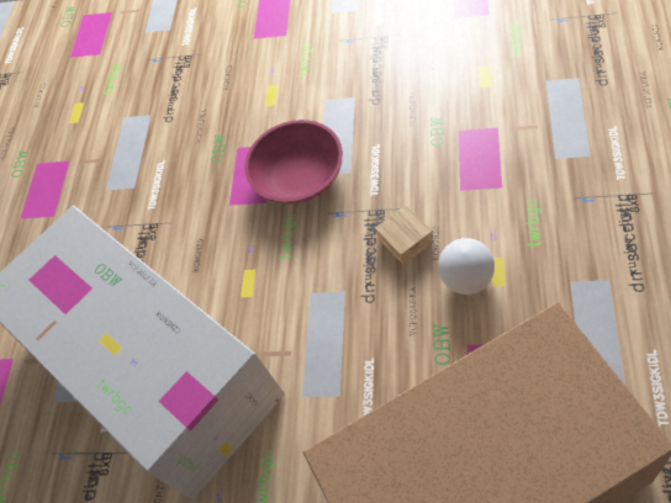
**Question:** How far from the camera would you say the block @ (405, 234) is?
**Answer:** The depth is 56.2 cm.

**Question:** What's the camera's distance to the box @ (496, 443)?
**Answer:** 41.6 cm from the camera.

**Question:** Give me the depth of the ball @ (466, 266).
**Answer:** Roughly 51.6 cm from the viewpoint.

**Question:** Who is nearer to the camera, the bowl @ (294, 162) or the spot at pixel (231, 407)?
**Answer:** That's the spot at pixel (231, 407).

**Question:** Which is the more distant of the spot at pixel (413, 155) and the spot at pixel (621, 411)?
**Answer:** I'd go with the spot at pixel (413, 155).

